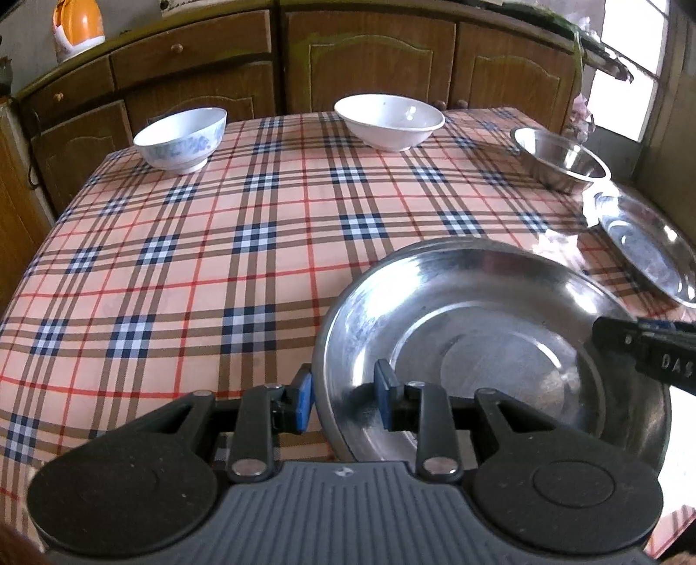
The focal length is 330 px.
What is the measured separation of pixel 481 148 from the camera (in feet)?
1.434

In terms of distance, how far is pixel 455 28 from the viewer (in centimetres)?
49.7

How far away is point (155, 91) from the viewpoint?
531 millimetres

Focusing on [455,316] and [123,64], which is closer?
[455,316]

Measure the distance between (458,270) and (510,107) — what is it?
0.712 m

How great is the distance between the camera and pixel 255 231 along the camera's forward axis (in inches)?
11.51

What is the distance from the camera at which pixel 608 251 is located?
11.31 inches

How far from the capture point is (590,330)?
0.178 m

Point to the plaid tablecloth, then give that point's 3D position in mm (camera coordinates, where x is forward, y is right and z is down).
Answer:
(218, 269), at (261, -109, -23)

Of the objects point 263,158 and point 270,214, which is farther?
point 263,158

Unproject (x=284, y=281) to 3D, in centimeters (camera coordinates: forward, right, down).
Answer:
(25.2, -4.9, -1.2)

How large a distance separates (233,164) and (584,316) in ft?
1.364

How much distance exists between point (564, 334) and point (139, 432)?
23.9 centimetres

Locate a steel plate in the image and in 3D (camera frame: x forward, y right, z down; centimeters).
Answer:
[492,347], at (19.1, 9.2, 3.2)

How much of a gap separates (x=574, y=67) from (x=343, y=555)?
39.14 inches

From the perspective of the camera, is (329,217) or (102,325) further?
(329,217)

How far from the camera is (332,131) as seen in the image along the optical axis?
44.7cm

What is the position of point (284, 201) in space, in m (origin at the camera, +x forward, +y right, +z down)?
(0.323, -0.064, -0.100)

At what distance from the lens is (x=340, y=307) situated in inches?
6.77
